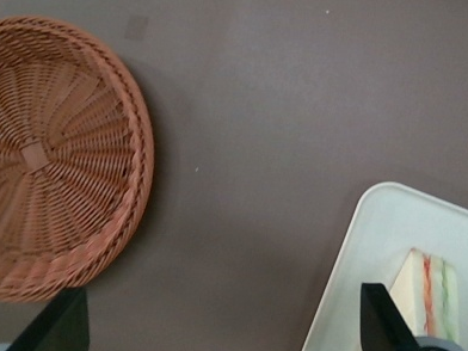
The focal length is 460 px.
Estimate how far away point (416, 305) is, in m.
0.42
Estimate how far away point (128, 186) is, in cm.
50.1
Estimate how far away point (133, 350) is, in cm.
49.7
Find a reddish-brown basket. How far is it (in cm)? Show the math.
Pixel: (19, 156)
Edge pixels: (22, 17), (22, 300)
Apparent size = 300 - 17 = 283 px
Physical size ~ 29.0 cm
Depth = focal length * physical size / apparent size = 460 * 29.0 / 283 = 47.1 cm
